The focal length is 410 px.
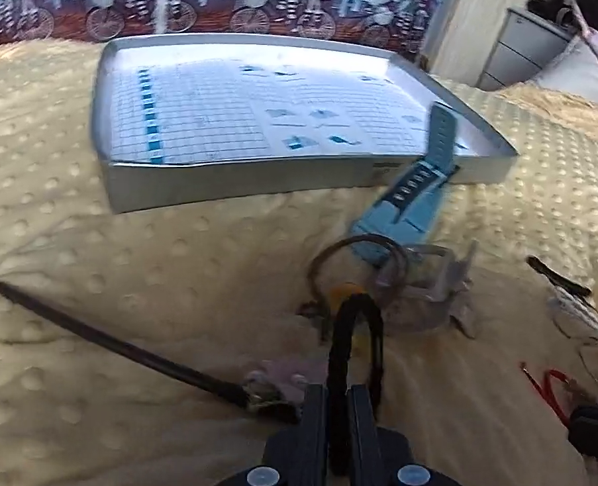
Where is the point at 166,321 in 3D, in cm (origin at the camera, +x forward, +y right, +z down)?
(17.8, -6.1, 3.4)

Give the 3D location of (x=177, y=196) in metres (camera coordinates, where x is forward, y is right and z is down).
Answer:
(0.232, -0.072, -0.028)

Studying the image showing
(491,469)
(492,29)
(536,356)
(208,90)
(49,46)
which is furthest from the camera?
(492,29)

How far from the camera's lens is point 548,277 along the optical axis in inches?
10.26

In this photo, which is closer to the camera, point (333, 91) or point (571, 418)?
point (571, 418)

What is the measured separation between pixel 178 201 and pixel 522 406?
21.3cm

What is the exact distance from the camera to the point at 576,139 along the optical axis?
0.453 meters

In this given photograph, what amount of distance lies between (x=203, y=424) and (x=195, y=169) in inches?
5.59

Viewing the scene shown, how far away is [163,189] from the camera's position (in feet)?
0.734

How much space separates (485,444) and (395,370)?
0.165 feet

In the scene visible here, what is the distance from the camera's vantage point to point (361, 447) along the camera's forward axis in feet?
0.266

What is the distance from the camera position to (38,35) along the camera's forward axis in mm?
785

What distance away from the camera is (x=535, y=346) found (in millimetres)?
202

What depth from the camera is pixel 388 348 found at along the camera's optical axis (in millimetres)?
174

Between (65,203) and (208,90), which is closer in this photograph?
(65,203)

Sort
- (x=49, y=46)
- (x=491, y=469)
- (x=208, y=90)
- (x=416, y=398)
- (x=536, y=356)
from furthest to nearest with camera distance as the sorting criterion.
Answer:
1. (x=49, y=46)
2. (x=208, y=90)
3. (x=536, y=356)
4. (x=416, y=398)
5. (x=491, y=469)

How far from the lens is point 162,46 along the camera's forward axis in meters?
0.380

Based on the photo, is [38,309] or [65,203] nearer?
[38,309]

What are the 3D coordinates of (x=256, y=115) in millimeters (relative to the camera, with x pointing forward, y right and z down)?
(334, -37, -109)

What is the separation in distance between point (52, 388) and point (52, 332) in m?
0.029

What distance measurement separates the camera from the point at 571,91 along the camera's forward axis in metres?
0.739

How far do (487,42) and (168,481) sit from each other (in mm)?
1485

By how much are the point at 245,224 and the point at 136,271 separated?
0.071 meters
